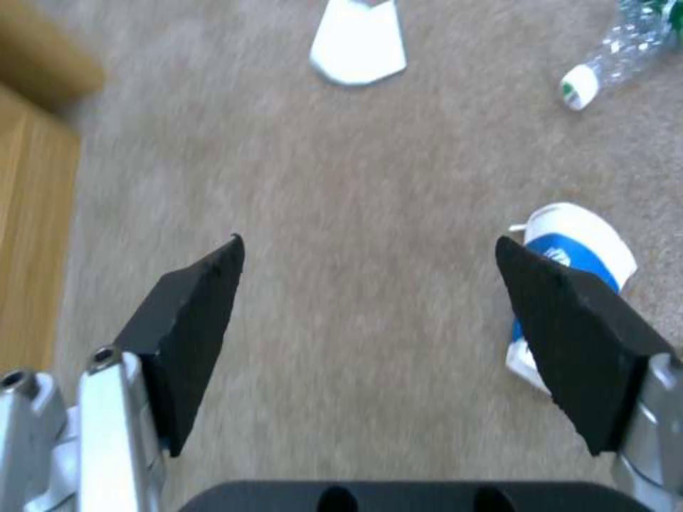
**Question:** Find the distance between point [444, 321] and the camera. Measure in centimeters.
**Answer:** 38 cm.

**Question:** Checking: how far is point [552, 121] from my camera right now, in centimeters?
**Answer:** 38 cm.

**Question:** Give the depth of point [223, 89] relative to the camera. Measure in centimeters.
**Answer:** 55 cm.

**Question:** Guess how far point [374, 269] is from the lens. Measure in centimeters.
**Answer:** 42 cm.

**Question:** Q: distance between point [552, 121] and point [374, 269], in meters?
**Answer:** 0.23 m.

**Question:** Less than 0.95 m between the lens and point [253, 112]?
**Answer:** Yes.

